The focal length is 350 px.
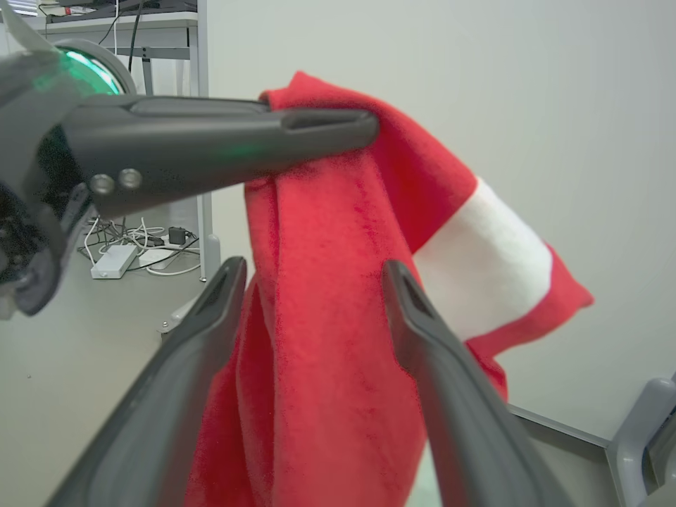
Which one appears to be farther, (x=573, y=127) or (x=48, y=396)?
(x=48, y=396)

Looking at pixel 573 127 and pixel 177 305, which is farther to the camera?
pixel 177 305

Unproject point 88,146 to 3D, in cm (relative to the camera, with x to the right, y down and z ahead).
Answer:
(-5.3, -2.3, 6.8)

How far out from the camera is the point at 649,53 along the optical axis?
1.459 feet

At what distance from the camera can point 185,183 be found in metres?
0.079

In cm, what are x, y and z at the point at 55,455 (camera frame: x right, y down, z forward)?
(-50.1, 36.1, 56.3)

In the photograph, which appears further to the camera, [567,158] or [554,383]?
[554,383]

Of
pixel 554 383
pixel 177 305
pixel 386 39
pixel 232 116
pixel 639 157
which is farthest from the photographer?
pixel 177 305

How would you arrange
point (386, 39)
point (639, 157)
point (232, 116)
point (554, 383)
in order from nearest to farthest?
point (232, 116) < point (639, 157) < point (386, 39) < point (554, 383)

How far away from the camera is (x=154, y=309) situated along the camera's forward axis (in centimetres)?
97.3

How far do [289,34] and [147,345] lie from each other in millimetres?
779

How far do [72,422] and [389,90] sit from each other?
0.859 m

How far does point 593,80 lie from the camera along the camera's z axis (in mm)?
480

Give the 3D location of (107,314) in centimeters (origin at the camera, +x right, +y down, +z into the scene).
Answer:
(-65.1, 17.2, 92.5)

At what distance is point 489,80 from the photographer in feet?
1.740

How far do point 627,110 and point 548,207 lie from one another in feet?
0.527

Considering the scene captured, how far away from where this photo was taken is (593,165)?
514 mm

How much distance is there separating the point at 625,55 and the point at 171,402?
2.102ft

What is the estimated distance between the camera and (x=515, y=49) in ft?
1.653

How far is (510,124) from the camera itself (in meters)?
0.539

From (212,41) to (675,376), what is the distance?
105.0cm

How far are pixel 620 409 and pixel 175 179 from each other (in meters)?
0.816

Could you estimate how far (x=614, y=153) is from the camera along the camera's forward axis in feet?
1.634
